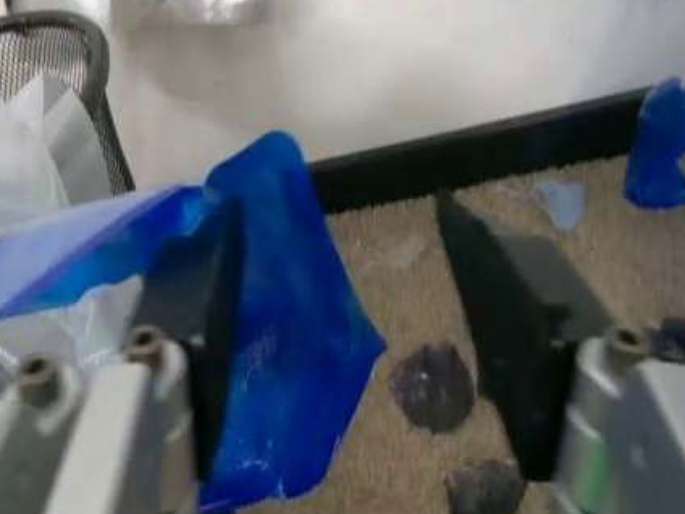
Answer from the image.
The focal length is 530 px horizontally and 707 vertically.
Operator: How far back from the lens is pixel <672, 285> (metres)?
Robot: ~0.451 m
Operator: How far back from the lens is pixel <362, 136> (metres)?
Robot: ~0.639 m
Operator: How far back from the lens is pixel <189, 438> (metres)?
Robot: ~0.090 m
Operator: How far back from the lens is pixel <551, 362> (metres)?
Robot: ~0.096 m
